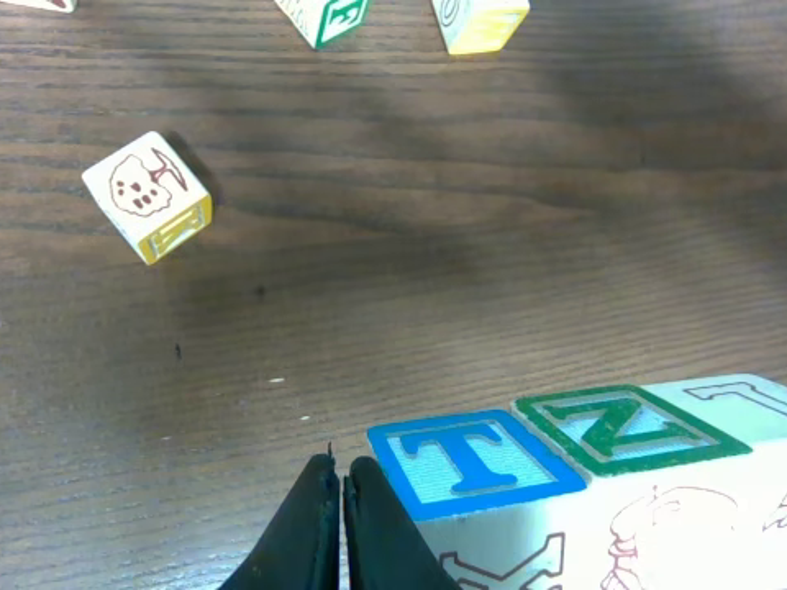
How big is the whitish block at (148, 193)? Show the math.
True span ≈ 3.8 cm
Opposite edges: (117, 151), (184, 240)
Span in the image = sqrt((184 - 117)^2 + (240 - 151)^2) = 111 px
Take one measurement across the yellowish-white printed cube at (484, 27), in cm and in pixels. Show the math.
True span ≈ 3.5 cm
Opposite edges: (440, 27), (517, 27)
Span in the image = 517 - 440 = 77 px
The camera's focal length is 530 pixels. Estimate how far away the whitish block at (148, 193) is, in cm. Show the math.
Depth = focal length * true span / span in the image = 530 * 3.8 / 111 = 18.1 cm
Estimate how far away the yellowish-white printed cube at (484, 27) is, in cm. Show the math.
Depth = focal length * true span / span in the image = 530 * 3.5 / 77 = 24.1 cm
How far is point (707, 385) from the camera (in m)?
0.111
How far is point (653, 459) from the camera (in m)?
0.085
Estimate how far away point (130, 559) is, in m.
0.179
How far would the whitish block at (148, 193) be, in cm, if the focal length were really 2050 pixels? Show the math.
Depth = focal length * true span / span in the image = 2050 * 3.8 / 111 = 70.2 cm
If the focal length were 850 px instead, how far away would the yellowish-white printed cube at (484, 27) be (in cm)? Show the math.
Depth = focal length * true span / span in the image = 850 * 3.5 / 77 = 38.6 cm
